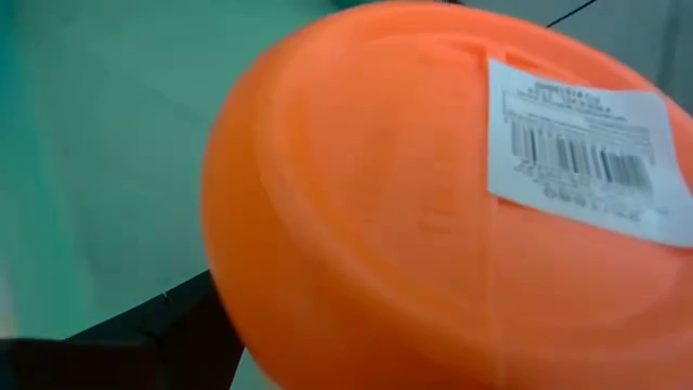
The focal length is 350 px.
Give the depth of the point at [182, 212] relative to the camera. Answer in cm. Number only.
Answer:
17.7
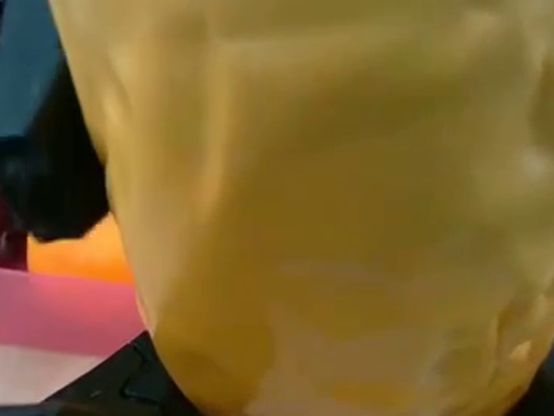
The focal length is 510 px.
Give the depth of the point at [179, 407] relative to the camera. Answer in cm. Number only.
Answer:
6.5
